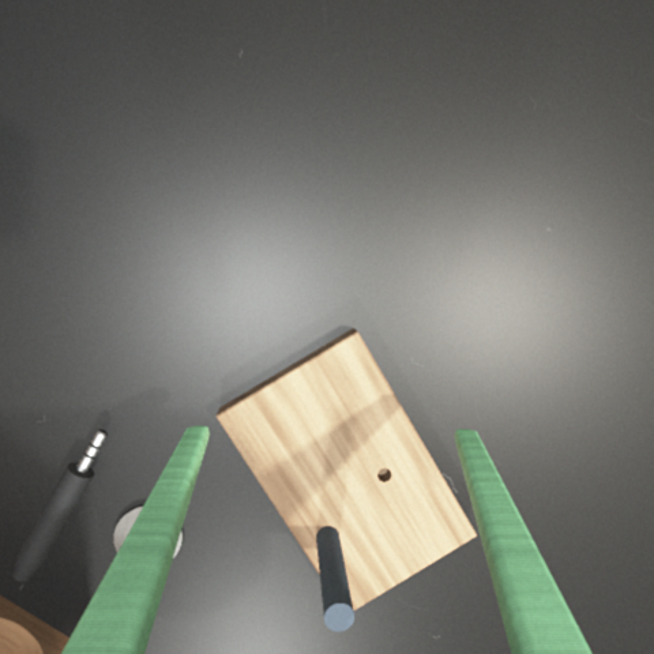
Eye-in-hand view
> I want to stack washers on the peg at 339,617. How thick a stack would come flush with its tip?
4cm
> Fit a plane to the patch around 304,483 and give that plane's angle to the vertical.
90°
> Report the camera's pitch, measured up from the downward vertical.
8°
